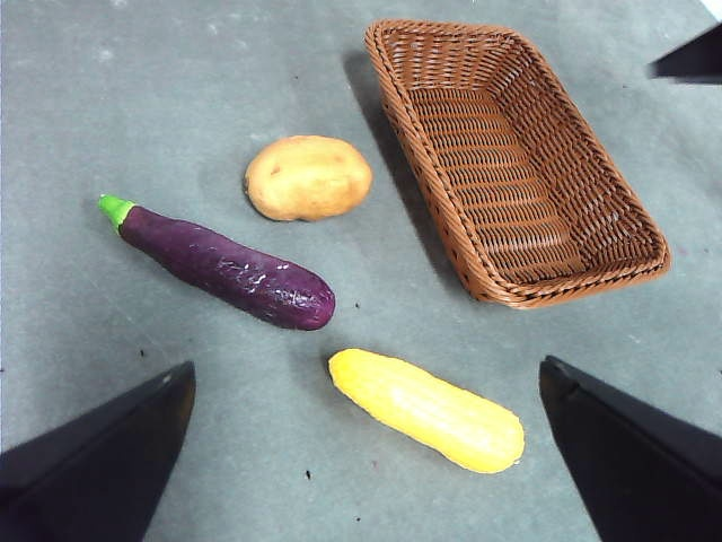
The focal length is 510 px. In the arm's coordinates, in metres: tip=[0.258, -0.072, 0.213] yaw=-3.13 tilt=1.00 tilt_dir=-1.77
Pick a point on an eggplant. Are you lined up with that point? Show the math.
Eggplant: at (220, 264)
Spot straight below the gripper: (264, 516)
Error right in the image ~ -0.048 m
Error up in the image ~ 0.136 m
Image right, in the arm's axes = (cos(yaw), sin(yaw)) = (cos(-3.13), sin(-3.13)) = (-1.000, -0.012)
Image up, in the arm's axes = (-sin(yaw), cos(yaw)) = (0.012, -1.000)
Move = error right * image right + error up * image up = -0.048 * (-1.000, -0.012) + 0.136 * (0.012, -1.000) = (0.050, -0.135) m
Goal = tip + move = (0.258, -0.072) + (0.050, -0.135) = (0.308, -0.207) m
Length of the move = sqrt(0.050**2 + (-0.135)**2) = 0.144 m
Lined up (within 0.02 m)? 0.144 >= 0.02, so no
